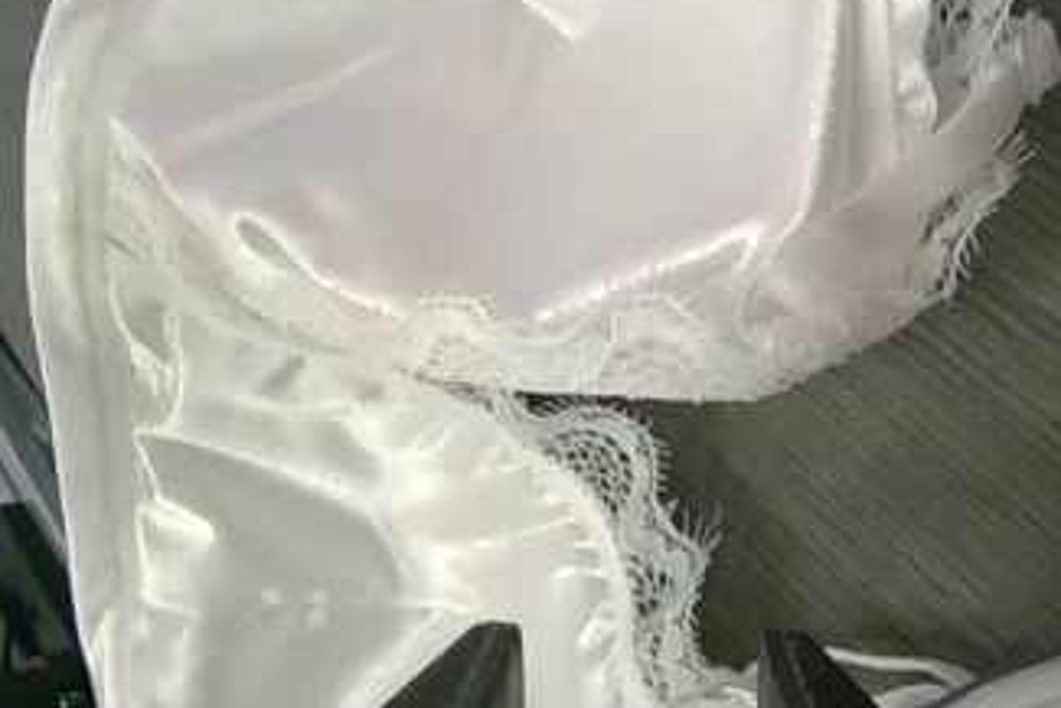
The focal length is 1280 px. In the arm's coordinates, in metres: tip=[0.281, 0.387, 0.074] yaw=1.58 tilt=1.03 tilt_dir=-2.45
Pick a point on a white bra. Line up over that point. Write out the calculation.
White bra: at (497, 57)
Spot straight below the gripper: (916, 584)
Offset right in the picture ≈ -0.053 m
Offset up in the picture ≈ 0.077 m
Picture right, in the arm's axes = (cos(yaw), sin(yaw)) = (cos(1.58), sin(1.58)) = (-0.009, 1.000)
Picture up, in the arm's axes = (-sin(yaw), cos(yaw)) = (-1.000, -0.009)
Move = offset right × picture right + offset up × picture up = -0.053 × (-0.009, 1.000) + 0.077 × (-1.000, -0.009) = (-0.077, -0.054) m
Goal = tip + move = (0.281, 0.387) + (-0.077, -0.054) = (0.204, 0.333) m
Length of the move = √((-0.077)² + (-0.054)²) = 0.094 m
Lined up already (within 0.02 m)? 0.094 ≥ 0.02, so no
